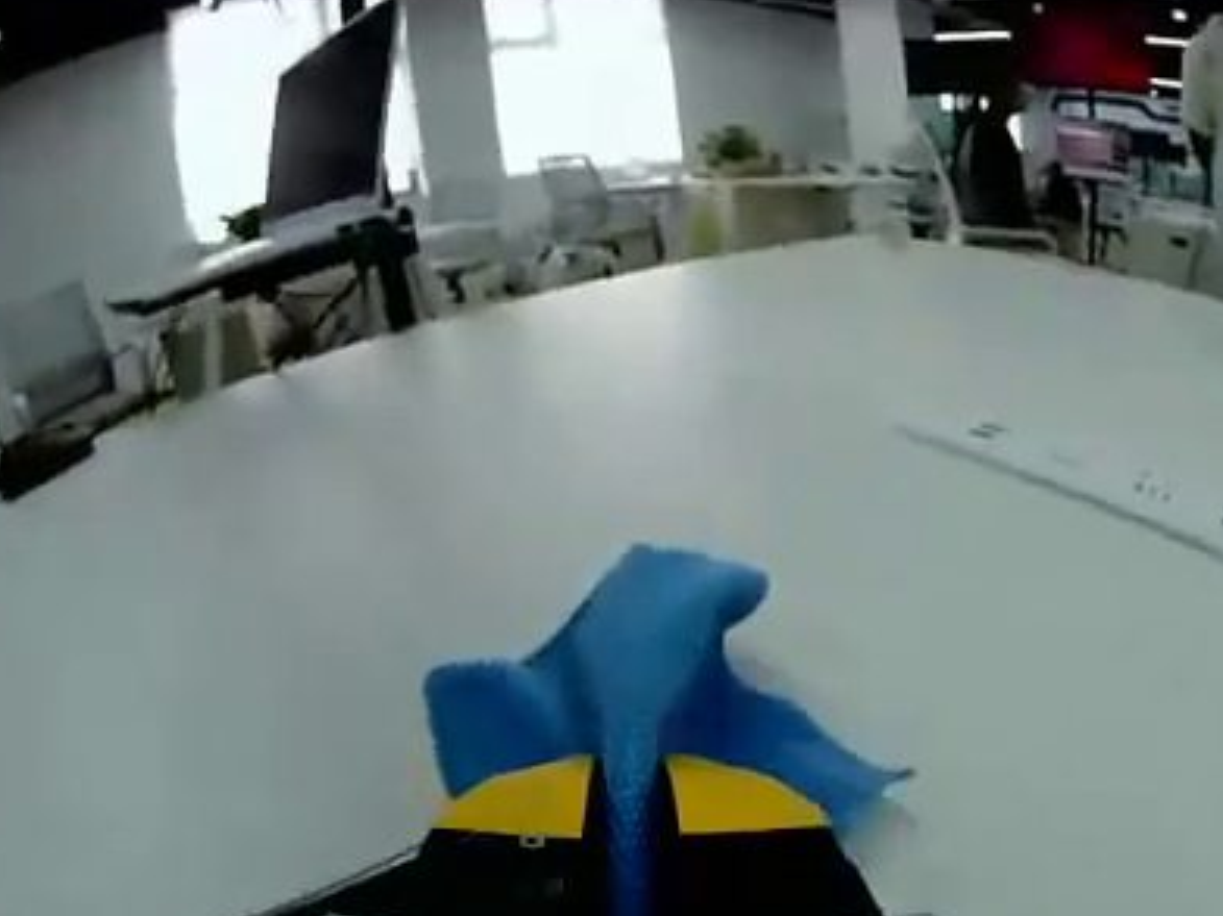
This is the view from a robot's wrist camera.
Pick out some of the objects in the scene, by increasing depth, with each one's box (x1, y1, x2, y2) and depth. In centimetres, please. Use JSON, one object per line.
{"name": "white desk", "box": [691, 172, 895, 250], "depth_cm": 332.0}
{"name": "green potted plant", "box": [698, 125, 779, 178], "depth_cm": 368.0}
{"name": "gray office chair", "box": [538, 156, 663, 263], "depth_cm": 372.5}

